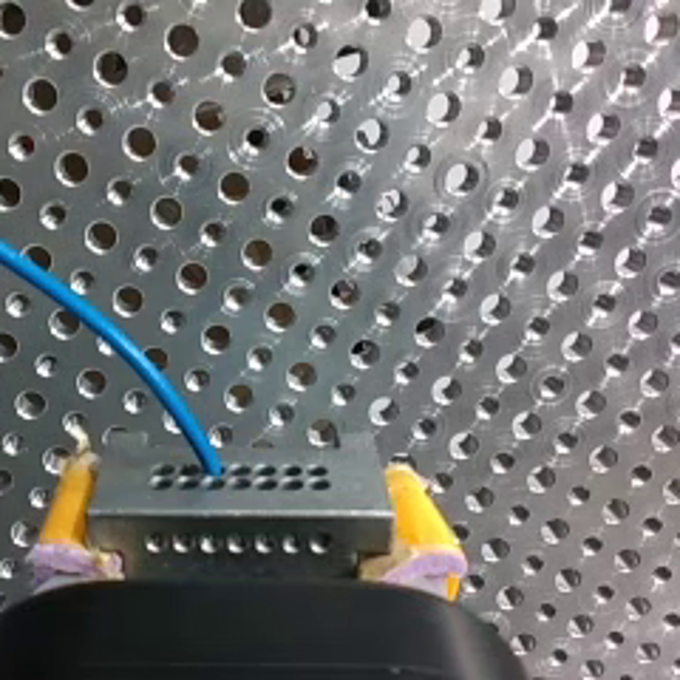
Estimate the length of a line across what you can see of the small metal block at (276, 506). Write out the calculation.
Physical span ~ 3.9 cm
Opposite edges: (92, 504), (389, 508)
Span in the image = sqrt((389 - 92)**2 + (508 - 504)**2) = 297 px
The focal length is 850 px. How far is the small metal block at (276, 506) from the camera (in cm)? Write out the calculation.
Distance from the camera = focal length * physical span / span in the image = 850 * 3.9 / 297 = 11.2 cm
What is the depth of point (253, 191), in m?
0.24
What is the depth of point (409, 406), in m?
0.26
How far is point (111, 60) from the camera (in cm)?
23.0
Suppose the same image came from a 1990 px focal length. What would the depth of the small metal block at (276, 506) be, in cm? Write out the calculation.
Distance from the camera = focal length * physical span / span in the image = 1990 * 3.9 / 297 = 26.1 cm
